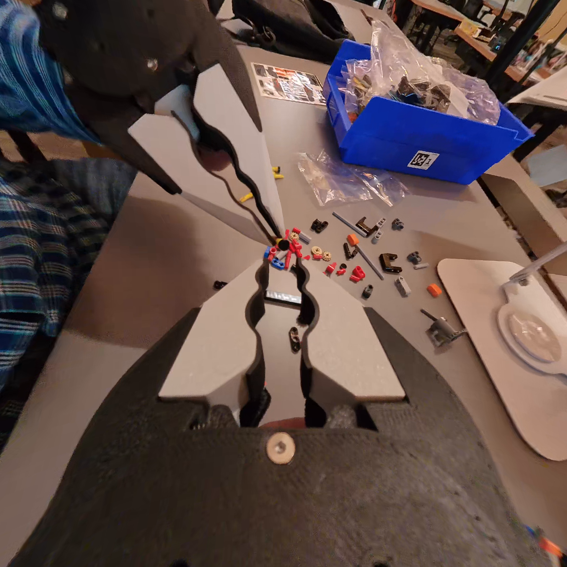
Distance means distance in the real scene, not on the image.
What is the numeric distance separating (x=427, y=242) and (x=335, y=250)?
6.01 inches

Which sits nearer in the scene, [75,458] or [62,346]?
[75,458]

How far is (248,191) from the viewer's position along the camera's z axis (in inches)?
12.67

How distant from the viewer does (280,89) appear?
0.503 meters

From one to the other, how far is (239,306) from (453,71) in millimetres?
594

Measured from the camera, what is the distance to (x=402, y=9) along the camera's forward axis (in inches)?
139.82

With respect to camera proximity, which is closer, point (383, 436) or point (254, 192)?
point (383, 436)

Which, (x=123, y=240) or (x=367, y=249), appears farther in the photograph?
(x=367, y=249)

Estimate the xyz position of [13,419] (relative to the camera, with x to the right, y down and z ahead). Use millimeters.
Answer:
(-188, 95, 166)

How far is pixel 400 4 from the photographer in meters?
3.569

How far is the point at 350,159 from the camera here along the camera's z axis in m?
0.399

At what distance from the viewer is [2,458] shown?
0.148m

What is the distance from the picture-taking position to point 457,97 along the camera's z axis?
1.174ft

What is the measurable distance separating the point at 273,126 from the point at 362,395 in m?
0.474

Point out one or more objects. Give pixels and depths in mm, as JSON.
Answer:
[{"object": "grey table", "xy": [306, 128], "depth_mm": 441}, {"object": "orange block", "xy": [353, 239], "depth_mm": 305}, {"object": "peg", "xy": [280, 243], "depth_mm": 160}, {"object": "blue bin", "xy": [414, 138], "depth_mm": 367}, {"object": "printed sheet", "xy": [288, 83], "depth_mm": 526}]

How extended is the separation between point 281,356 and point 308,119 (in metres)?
0.459

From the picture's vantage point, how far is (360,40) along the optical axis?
0.856 m

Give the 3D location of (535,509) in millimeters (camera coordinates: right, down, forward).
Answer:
(207, 185, 195)
